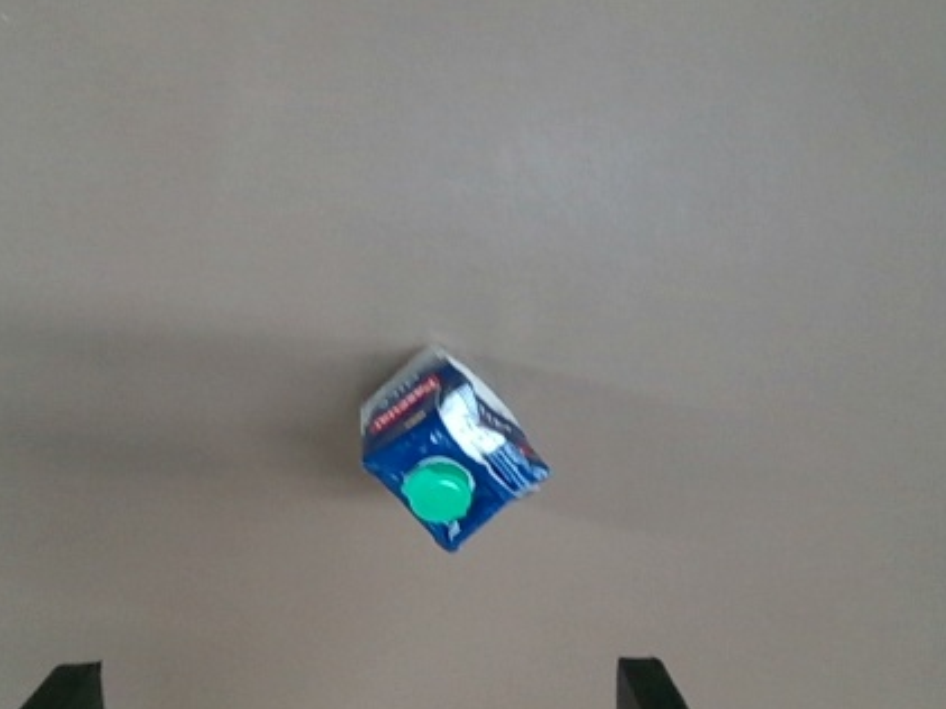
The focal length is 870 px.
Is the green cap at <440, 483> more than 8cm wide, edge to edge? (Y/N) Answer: N
